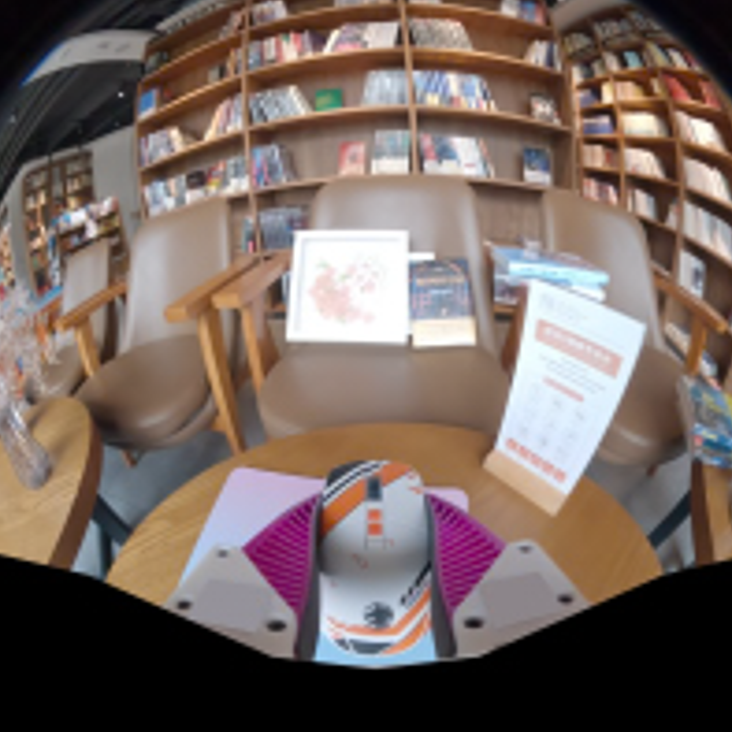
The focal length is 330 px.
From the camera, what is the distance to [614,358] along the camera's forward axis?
0.189 m

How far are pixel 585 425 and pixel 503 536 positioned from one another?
0.130m

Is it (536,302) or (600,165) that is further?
(600,165)

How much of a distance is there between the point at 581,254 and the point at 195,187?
6.445 feet

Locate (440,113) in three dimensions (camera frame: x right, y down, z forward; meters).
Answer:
(0.359, -1.272, 1.223)

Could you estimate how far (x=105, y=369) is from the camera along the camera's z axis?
2.467 feet

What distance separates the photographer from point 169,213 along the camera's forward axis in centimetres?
86.2

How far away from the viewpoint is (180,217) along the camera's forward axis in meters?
0.842

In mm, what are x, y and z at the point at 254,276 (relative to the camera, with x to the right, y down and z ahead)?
(-248, -199, 675)

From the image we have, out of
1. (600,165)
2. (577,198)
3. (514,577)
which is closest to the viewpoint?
(514,577)

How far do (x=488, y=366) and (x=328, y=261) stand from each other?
1.508 ft

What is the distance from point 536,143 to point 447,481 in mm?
1977

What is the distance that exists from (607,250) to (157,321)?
1393 mm

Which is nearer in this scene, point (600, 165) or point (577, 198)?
point (577, 198)

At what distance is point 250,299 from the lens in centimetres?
60.6

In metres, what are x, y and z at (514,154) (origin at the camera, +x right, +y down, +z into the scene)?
(0.841, -1.229, 1.425)

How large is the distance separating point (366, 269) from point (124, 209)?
531.4 cm

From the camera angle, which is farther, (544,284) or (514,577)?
(544,284)

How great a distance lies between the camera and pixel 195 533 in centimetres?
27.2

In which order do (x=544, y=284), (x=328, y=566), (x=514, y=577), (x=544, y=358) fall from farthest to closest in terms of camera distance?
(x=544, y=358) > (x=544, y=284) > (x=328, y=566) > (x=514, y=577)

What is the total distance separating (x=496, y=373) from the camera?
64.0 cm

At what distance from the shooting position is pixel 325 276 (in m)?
0.788

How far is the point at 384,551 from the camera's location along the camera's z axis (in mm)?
119
